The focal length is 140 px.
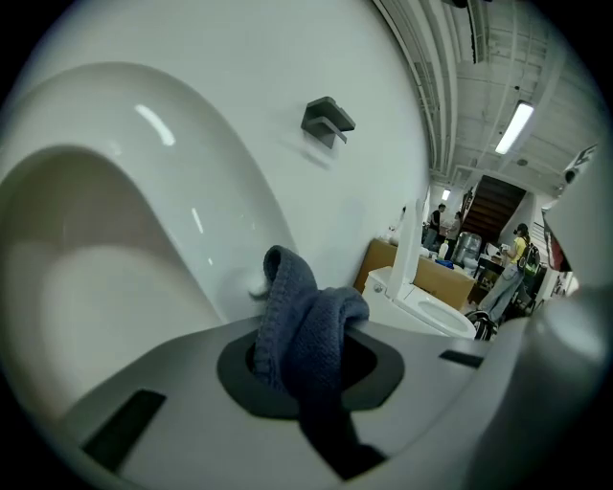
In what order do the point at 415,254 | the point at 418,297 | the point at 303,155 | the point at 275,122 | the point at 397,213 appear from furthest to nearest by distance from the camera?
the point at 397,213 → the point at 415,254 → the point at 418,297 → the point at 303,155 → the point at 275,122

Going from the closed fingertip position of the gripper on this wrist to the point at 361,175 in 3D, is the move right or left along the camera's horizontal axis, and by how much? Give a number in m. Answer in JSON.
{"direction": "right", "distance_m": 0.295}

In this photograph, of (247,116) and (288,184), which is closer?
(247,116)

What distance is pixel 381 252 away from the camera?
3.441 ft

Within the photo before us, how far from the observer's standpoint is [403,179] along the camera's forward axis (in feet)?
4.32

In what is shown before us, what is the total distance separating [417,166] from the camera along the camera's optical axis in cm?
163.4

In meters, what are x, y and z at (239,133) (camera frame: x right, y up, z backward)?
(-0.167, 0.274, -0.295)

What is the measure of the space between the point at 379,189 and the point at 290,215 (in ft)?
2.58

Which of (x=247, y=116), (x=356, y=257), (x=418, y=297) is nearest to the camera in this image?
(x=247, y=116)

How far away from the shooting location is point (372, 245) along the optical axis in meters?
1.10

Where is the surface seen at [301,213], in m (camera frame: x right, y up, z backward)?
(-0.018, 0.104, -0.530)

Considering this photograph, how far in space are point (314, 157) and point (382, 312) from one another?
79.1 cm

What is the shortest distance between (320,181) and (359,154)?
32.7 cm

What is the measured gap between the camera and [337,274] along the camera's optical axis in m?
0.91

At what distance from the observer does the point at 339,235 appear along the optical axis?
76.5cm

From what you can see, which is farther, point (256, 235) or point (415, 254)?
point (415, 254)

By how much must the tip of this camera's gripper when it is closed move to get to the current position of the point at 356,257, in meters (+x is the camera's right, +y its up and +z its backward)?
(0.368, -0.067, -0.925)

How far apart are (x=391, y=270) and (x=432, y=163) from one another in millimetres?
3647

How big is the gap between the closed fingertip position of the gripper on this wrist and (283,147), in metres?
0.44

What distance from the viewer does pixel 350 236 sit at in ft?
2.79

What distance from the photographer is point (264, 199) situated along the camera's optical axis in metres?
0.41

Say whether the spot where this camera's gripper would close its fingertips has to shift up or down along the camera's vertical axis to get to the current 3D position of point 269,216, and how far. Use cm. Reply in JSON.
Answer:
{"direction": "up", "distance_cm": 13.2}

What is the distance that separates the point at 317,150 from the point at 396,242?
3.106 ft

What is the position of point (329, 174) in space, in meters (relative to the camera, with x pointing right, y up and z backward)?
(0.099, 0.278, -0.561)

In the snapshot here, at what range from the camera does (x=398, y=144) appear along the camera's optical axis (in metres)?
0.98

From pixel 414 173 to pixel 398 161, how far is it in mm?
858

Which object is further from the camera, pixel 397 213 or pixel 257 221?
pixel 397 213
